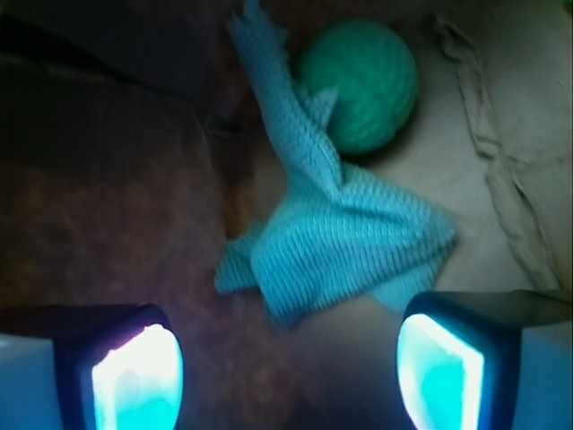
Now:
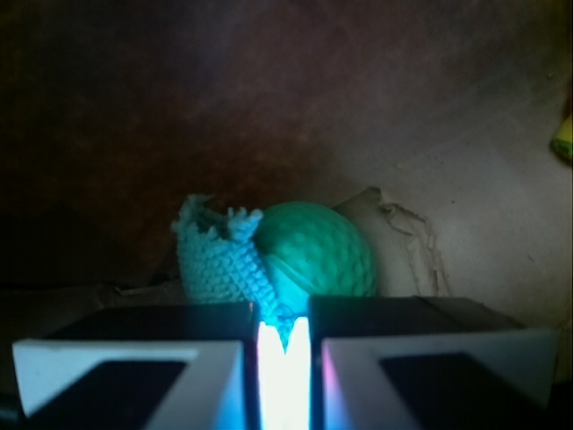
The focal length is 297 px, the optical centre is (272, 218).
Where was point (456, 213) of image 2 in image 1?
[501, 44]
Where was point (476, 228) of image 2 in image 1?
[518, 56]
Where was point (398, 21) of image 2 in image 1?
out of view
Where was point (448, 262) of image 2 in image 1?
[493, 83]
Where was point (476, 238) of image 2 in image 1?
[518, 63]
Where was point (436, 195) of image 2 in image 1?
[484, 30]
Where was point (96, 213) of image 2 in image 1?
[200, 34]
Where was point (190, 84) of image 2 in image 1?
out of view
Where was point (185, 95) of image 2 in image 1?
out of view
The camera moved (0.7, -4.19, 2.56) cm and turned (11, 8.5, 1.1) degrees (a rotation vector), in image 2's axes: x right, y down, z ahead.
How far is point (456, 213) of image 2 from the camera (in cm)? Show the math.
Match in image 1: (501, 44)
Lens distortion: too large to triangulate
Depth by eye ≈ 9.2 cm
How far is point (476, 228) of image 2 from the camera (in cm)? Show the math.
Match in image 1: (518, 56)
Lens distortion: too large to triangulate
Depth by eye ≈ 8.9 cm
